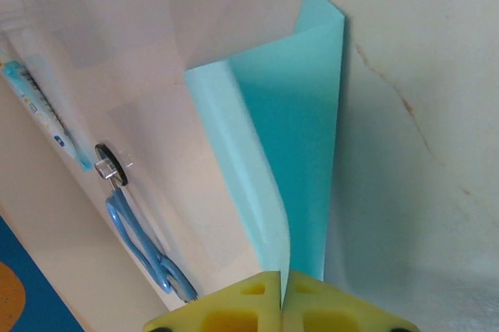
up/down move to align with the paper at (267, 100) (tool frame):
up 4.3 centimeters
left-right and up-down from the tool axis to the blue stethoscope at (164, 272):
left 12.9 centimeters; down 21.5 centimeters
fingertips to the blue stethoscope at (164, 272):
33.9 centimeters
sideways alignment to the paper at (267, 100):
left 0.4 centimeters
